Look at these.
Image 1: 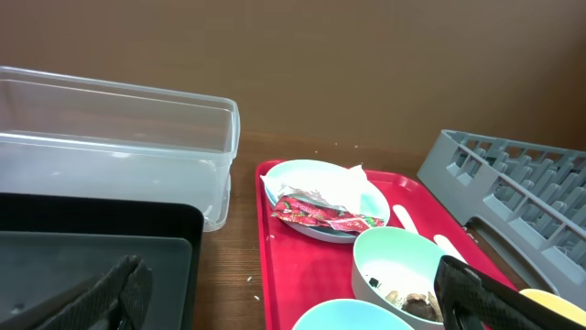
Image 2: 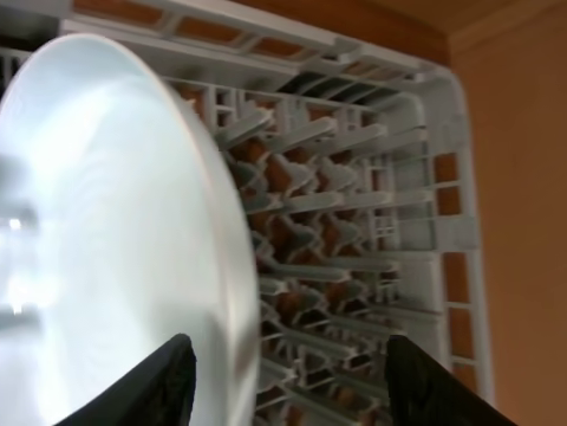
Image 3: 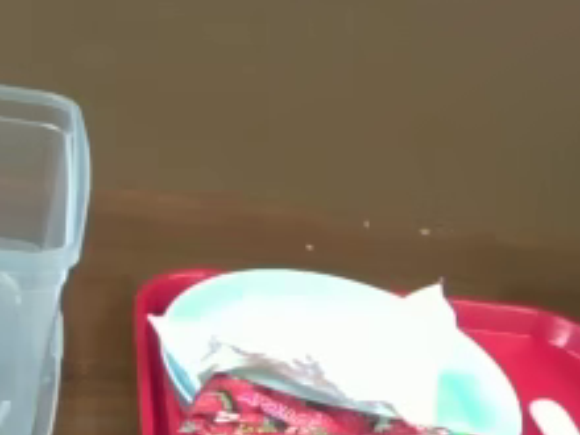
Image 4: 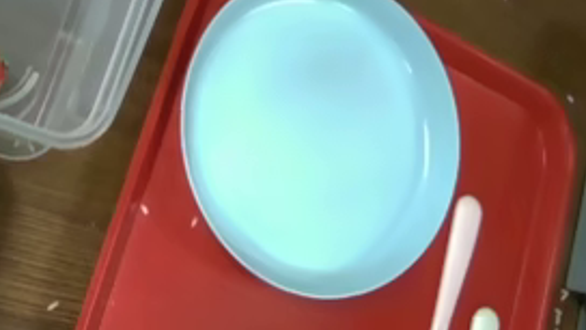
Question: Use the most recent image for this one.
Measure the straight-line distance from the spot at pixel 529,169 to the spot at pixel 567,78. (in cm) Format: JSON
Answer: {"value_cm": 8.2}

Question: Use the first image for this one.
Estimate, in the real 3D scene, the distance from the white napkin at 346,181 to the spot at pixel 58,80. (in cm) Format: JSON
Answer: {"value_cm": 43.3}

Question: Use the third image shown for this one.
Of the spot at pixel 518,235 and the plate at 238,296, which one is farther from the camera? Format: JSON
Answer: {"value": "spot at pixel 518,235"}

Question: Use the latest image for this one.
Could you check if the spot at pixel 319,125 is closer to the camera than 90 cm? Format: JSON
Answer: {"value": true}

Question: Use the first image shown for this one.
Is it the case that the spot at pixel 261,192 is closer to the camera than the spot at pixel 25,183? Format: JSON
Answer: {"value": false}

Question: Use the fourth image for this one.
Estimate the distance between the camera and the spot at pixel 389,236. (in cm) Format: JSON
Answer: {"value_cm": 42.6}

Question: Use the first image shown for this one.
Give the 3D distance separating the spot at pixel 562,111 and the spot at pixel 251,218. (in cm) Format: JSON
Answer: {"value_cm": 84.8}

